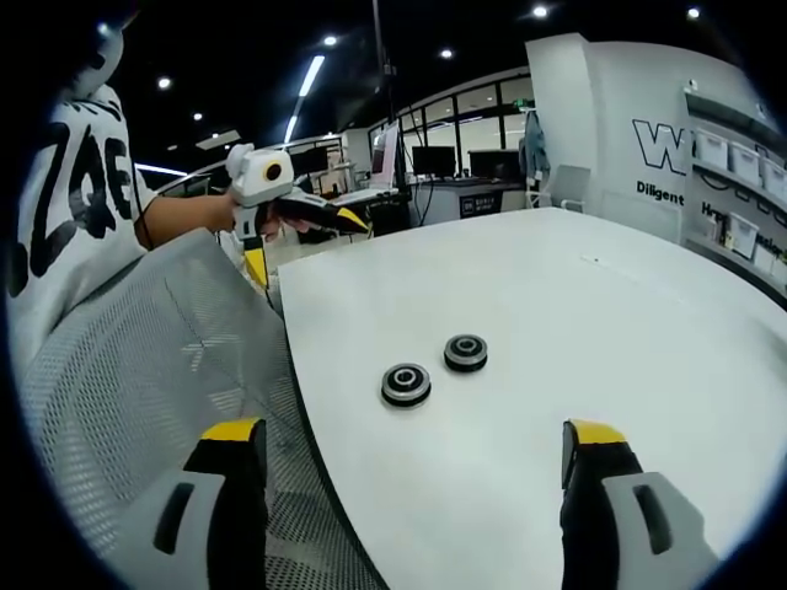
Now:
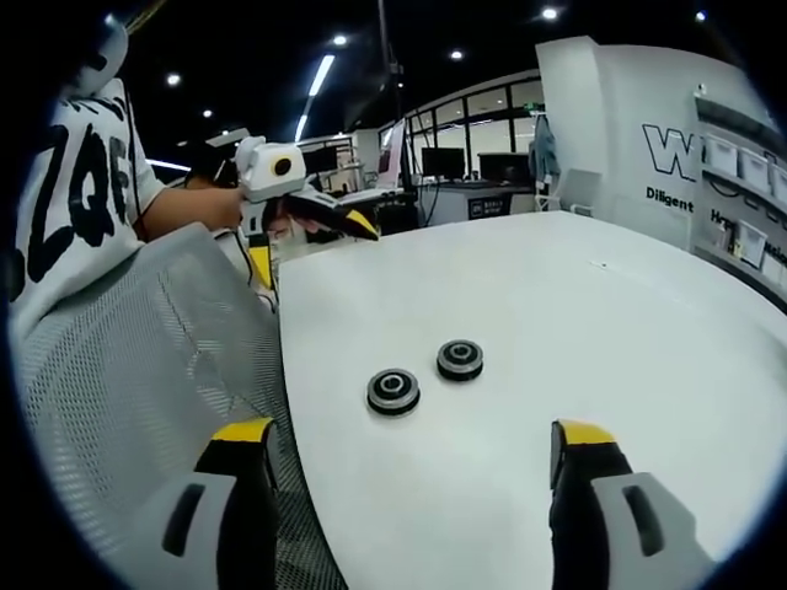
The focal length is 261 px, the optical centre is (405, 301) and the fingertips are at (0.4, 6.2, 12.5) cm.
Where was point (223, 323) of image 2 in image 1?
[231, 325]
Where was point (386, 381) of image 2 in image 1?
[399, 375]
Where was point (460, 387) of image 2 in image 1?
[466, 378]
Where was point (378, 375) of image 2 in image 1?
[391, 369]
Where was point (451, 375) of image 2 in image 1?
[458, 367]
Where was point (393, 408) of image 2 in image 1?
[406, 400]
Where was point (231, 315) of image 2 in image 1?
[238, 316]
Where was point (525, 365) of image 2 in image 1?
[526, 358]
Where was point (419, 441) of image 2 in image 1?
[432, 433]
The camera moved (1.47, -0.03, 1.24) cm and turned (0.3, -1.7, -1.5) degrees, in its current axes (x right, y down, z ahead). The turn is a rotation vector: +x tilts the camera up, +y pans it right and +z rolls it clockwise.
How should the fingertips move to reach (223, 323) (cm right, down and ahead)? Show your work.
Match in image 1: (231, 325)
Lens distortion: too large to triangulate
Depth by eye ~ 23.4 cm
Right of the camera ~ -20.0 cm
Down from the camera ~ 2.4 cm
From the fingertips = (right, down, depth) - fingertips = (-20.0, 2.4, 23.4) - (0.4, 6.2, 12.5) = (-20.4, -3.8, 10.9) cm
Between the fingers? no
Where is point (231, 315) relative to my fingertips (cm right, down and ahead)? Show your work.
Match in image 1: (238, 316)
Lens distortion: too large to triangulate
Depth by eye ~ 25.9 cm
Right of the camera ~ -20.6 cm
Down from the camera ~ 1.6 cm
From the fingertips = (right, down, depth) - fingertips = (-20.6, 1.6, 25.9) - (0.4, 6.2, 12.5) = (-21.0, -4.6, 13.4) cm
Between the fingers? no
